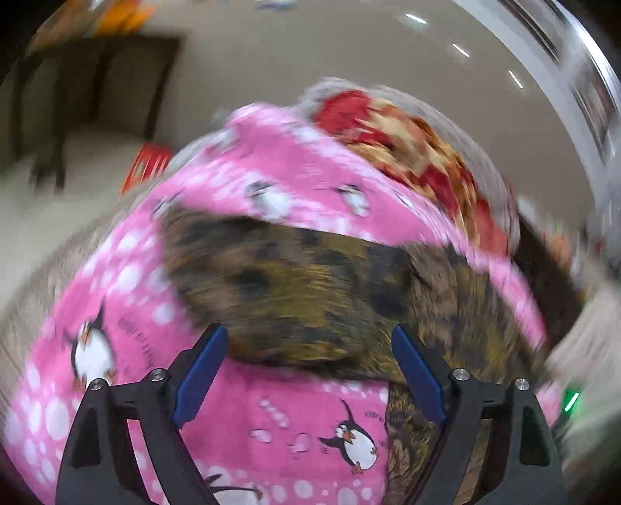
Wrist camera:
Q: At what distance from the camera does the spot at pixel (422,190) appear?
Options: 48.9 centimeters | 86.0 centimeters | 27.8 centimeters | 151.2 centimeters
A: 48.9 centimeters
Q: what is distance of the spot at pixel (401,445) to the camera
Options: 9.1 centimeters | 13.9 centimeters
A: 13.9 centimeters
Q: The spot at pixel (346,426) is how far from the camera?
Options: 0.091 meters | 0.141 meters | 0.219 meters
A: 0.141 meters
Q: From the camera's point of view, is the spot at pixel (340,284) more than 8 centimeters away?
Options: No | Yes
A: Yes
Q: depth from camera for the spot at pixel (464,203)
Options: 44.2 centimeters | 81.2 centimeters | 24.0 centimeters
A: 81.2 centimeters
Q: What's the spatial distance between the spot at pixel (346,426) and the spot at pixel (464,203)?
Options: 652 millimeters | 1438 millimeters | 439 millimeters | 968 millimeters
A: 968 millimeters
